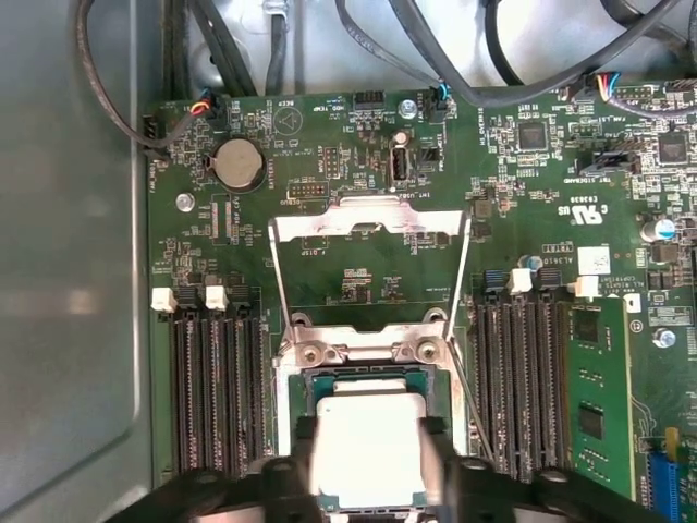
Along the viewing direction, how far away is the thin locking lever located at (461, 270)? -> 6.9 in
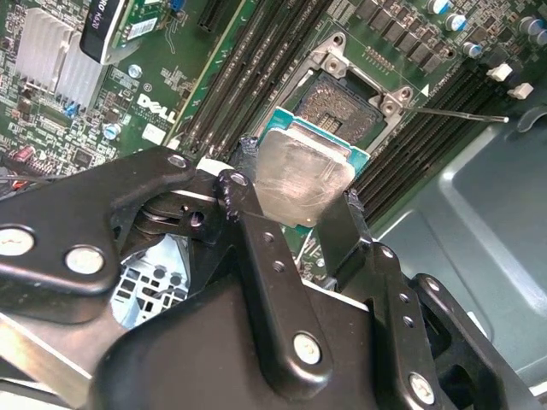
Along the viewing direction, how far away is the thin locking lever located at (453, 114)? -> 8.5 in
